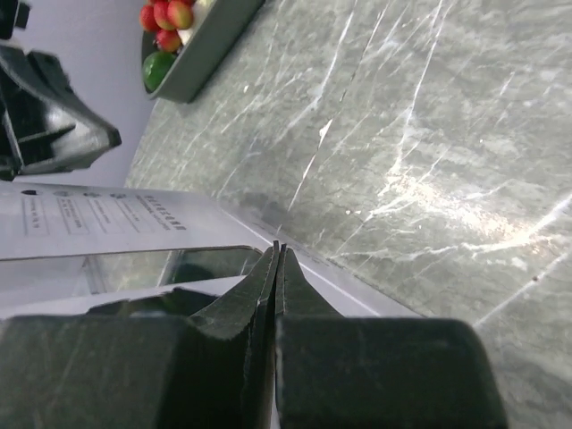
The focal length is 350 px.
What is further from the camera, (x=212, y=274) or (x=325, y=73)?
(x=325, y=73)

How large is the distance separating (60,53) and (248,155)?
0.469 meters

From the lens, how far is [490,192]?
22.2 cm

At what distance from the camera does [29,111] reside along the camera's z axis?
27.9cm

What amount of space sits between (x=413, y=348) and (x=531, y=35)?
272mm

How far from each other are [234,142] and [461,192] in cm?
30.2

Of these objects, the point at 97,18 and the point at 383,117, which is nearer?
the point at 383,117

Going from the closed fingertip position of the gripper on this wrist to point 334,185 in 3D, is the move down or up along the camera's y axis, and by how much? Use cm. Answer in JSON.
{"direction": "up", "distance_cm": 4.3}

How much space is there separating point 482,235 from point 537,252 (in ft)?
0.102

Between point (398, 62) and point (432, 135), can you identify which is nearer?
point (432, 135)

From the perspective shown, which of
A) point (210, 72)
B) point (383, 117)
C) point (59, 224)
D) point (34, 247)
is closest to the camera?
point (34, 247)

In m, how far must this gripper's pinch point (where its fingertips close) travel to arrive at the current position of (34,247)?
0.127

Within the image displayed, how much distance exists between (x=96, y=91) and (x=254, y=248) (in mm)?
614

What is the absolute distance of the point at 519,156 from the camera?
214mm

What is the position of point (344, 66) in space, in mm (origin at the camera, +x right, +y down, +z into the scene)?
(50, -143, 342)

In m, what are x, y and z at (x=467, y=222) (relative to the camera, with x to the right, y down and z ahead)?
(0.114, 0.006, 0.227)

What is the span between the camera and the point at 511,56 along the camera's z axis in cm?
23.0

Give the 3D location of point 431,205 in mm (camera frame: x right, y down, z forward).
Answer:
(98, -5, 248)

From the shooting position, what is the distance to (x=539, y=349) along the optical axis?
0.186 meters

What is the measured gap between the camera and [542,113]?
0.210 m

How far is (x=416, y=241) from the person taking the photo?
24.9cm

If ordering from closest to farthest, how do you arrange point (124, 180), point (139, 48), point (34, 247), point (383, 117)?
1. point (34, 247)
2. point (383, 117)
3. point (139, 48)
4. point (124, 180)

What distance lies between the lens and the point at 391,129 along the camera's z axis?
0.941 feet

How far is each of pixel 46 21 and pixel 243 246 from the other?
2.079ft

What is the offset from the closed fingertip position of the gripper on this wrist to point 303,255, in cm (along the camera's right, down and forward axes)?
(1.4, 1.6, 13.9)

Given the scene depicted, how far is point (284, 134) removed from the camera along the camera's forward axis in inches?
15.13

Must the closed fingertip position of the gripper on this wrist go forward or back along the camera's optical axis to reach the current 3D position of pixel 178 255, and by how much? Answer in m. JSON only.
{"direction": "forward", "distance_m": 0.062}
